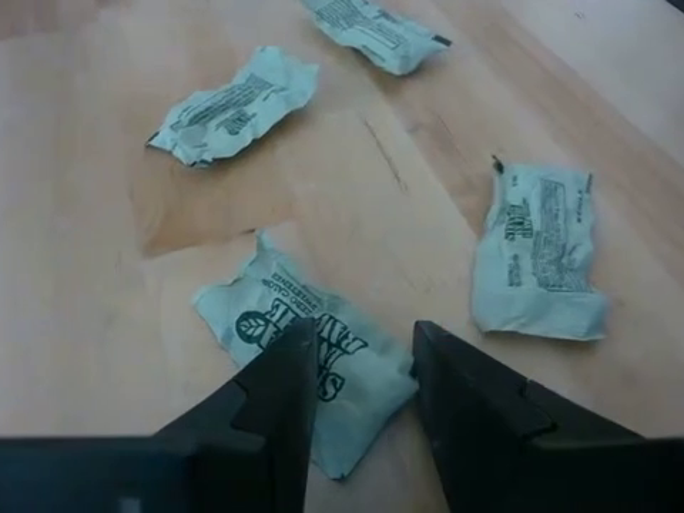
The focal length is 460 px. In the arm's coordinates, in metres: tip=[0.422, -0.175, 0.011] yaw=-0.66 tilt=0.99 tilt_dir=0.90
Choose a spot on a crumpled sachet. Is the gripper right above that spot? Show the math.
Crumpled sachet: at (351, 385)
Spot straight below the gripper: (365, 341)
Gap right in the image ~ -0.003 m
Gap up in the image ~ -0.010 m
Image right, in the arm's axes = (cos(yaw), sin(yaw)) = (cos(-0.66), sin(-0.66)) = (0.790, -0.613)
Image up, in the arm's axes = (-sin(yaw), cos(yaw)) = (0.613, 0.790)
Move = gap right * image right + gap up * image up = -0.003 * (0.790, -0.613) + (-0.010) * (0.613, 0.790) = (-0.009, -0.006) m
New position = tip + move = (0.422, -0.175) + (-0.009, -0.006) = (0.413, -0.181) m
Distance to move = sqrt((-0.009)**2 + (-0.006)**2) = 0.011 m
Lined up (within 0.02 m)? 0.011 < 0.02, so yes
